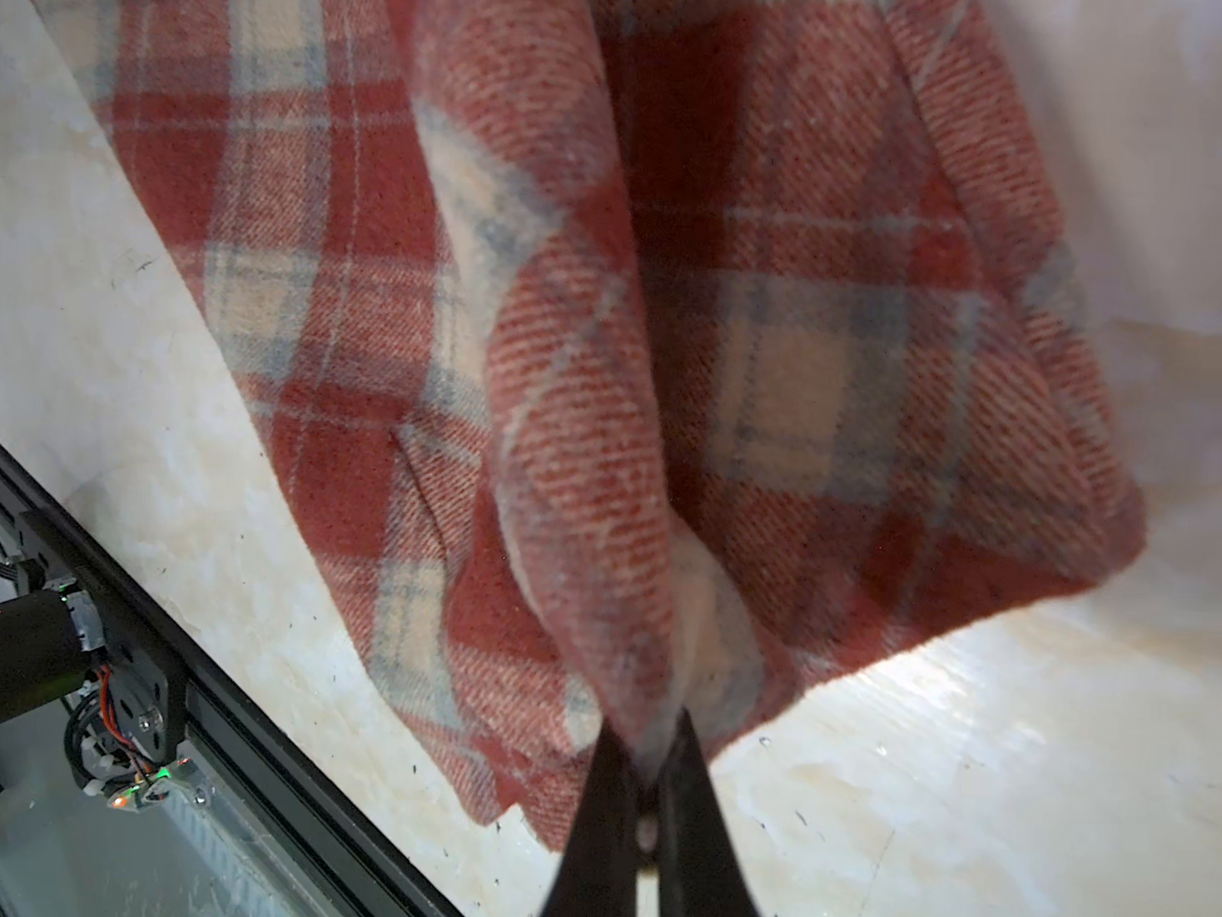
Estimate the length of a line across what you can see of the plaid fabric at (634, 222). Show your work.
True size ≈ 23.4 cm
Edge pixels: (250, 409), (995, 48)
Apparent size = √((995 − 250)² + (409 − 48)²) = 828 px
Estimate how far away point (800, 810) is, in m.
0.160
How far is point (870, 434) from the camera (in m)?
0.121
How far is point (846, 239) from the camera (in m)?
0.116
